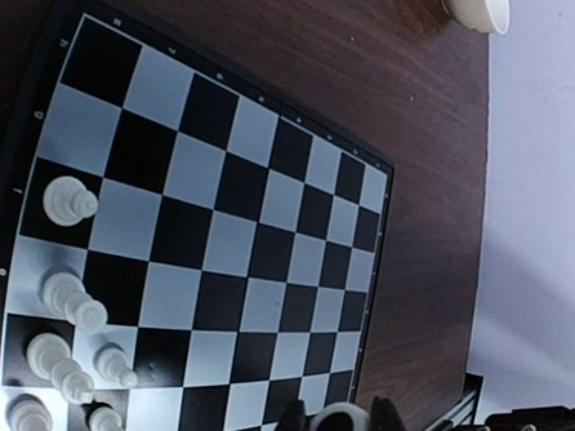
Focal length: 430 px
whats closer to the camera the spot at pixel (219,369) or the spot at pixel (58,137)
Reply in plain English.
The spot at pixel (58,137), it seems.
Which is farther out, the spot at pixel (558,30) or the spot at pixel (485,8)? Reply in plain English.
The spot at pixel (558,30) is deeper.
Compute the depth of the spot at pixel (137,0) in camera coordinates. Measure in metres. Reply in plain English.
The spot at pixel (137,0) sits about 0.194 m away.
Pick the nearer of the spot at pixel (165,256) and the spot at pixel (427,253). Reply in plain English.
The spot at pixel (165,256) is in front.
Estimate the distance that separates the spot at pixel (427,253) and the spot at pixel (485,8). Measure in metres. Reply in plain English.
It's about 0.277 m.
